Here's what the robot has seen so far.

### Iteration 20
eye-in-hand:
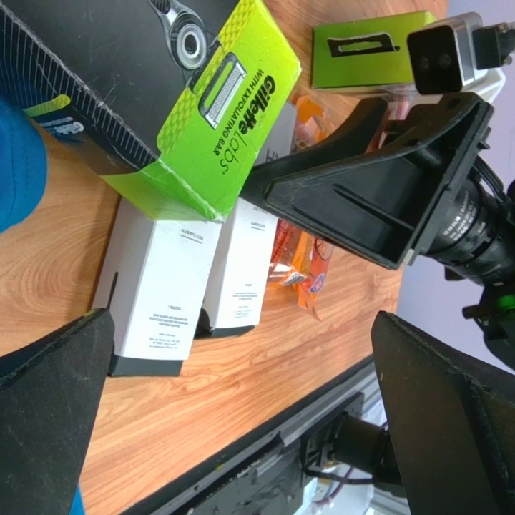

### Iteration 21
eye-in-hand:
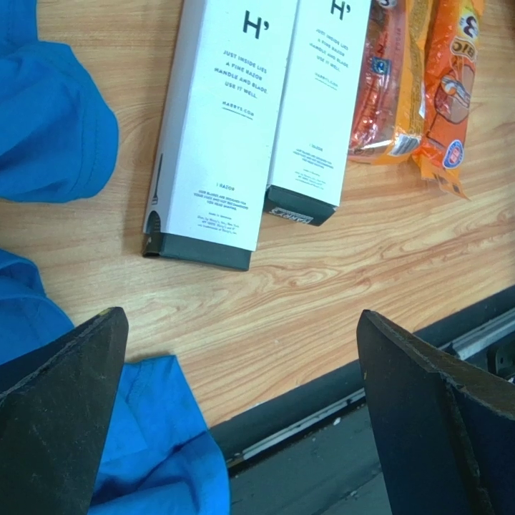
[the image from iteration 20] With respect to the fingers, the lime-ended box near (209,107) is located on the left.
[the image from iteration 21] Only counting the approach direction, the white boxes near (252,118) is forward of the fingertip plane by fourteen centimetres.
